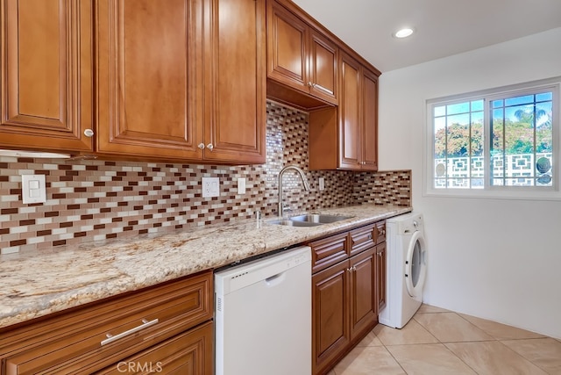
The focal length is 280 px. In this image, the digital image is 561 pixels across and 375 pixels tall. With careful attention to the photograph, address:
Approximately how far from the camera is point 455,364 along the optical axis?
182cm

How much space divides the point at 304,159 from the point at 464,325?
1909 millimetres

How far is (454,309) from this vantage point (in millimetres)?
2562

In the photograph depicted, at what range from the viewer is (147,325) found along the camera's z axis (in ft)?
2.71

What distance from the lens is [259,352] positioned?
1127 mm

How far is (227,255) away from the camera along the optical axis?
1040 millimetres

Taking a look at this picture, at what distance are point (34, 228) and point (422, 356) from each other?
2.30 meters

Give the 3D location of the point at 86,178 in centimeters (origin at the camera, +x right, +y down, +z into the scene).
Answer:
(-85, -4, 124)

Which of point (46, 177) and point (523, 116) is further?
point (523, 116)

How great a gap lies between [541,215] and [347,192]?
5.26 ft

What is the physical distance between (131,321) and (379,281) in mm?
1892

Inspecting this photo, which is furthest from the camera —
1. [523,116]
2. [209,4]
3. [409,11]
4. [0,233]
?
[523,116]

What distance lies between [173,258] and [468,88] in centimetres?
277

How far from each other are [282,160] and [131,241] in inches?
52.4

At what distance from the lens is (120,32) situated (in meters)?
1.04

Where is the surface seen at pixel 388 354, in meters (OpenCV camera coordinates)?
(0.74, 1.14, 1.93)

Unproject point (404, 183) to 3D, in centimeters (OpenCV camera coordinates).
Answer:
(126, -4, 285)

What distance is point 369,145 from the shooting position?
2.83 meters

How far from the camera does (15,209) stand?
106cm

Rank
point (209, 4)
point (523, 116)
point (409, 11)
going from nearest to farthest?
point (209, 4) < point (409, 11) < point (523, 116)

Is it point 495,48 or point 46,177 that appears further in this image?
point 495,48

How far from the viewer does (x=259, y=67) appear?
161 centimetres

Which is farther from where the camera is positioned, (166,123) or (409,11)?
(409,11)
